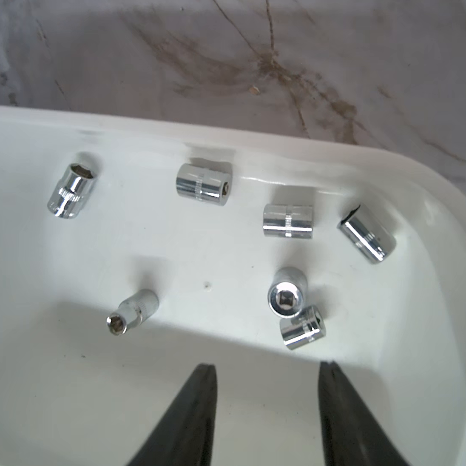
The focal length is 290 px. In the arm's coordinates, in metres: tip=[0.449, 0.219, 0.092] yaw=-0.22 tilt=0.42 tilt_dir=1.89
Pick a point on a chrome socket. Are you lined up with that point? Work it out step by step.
Chrome socket: at (361, 226)
Spot straight below the gripper: (293, 309)
Offset right in the image ≈ 0.032 m
Offset up in the image ≈ 0.041 m
Image right, in the arm's axes = (cos(yaw), sin(yaw)) = (cos(-0.22), sin(-0.22)) = (0.976, -0.218)
Image up, in the arm's axes = (-sin(yaw), cos(yaw)) = (0.218, 0.976)
Move = offset right × image right + offset up × image up = 0.032 × (0.976, -0.218) + 0.041 × (0.218, 0.976) = (0.040, 0.033) m
Target = tip + move = (0.449, 0.219) + (0.040, 0.033) = (0.489, 0.252) m
Distance to move = √(0.040² + 0.033²) = 0.052 m
Lined up (within 0.02 m)? 0.052 ≥ 0.02, so no
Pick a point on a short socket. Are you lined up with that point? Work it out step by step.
Short socket: at (72, 191)
Spot straight below the gripper: (293, 309)
Offset right in the image ≈ -0.133 m
Offset up in the image ≈ 0.054 m
Image right, in the arm's axes = (cos(yaw), sin(yaw)) = (cos(-0.22), sin(-0.22)) = (0.976, -0.218)
Image up, in the arm's axes = (-sin(yaw), cos(yaw)) = (0.218, 0.976)
Move = offset right × image right + offset up × image up = -0.133 × (0.976, -0.218) + 0.054 × (0.218, 0.976) = (-0.118, 0.082) m
Target = tip + move = (0.449, 0.219) + (-0.118, 0.082) = (0.331, 0.301) m
Distance to move = √((-0.118)² + 0.082²) = 0.144 m
Lined up (within 0.02 m)? 0.144 ≥ 0.02, so no
